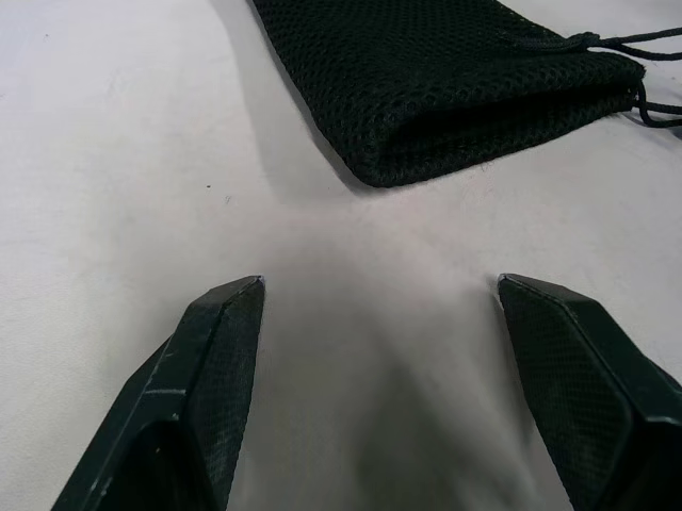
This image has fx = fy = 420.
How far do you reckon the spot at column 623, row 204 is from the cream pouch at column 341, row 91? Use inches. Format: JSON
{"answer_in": null}
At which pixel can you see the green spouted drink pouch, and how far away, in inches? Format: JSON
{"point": null, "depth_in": null}
depth from camera for the pouch at column 458, row 75
Use inches. Format: JSON
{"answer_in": 4.6}
What's the straight distance from the spot at column 96, row 374 over to the spot at column 362, row 477? Use inches. Format: JSON
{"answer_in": 2.4}
